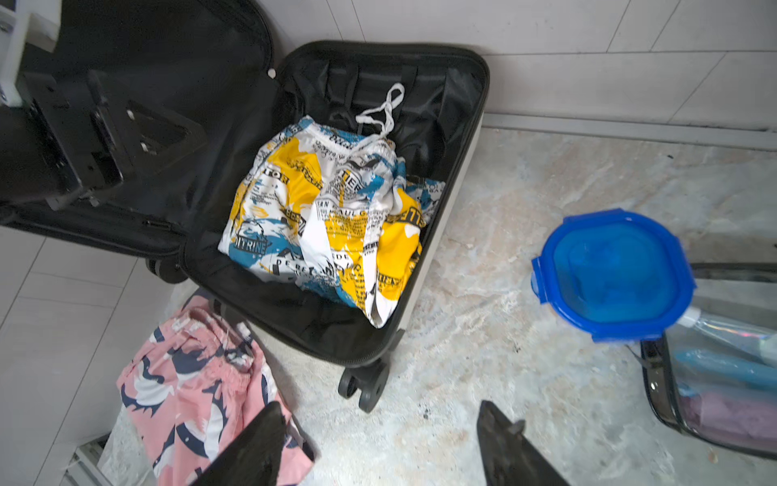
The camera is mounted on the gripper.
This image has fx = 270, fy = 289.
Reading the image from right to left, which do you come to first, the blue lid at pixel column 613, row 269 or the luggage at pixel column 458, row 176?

the blue lid

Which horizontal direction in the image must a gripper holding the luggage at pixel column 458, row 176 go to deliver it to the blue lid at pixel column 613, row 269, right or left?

right

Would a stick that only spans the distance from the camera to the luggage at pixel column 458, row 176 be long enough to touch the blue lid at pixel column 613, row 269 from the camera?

yes

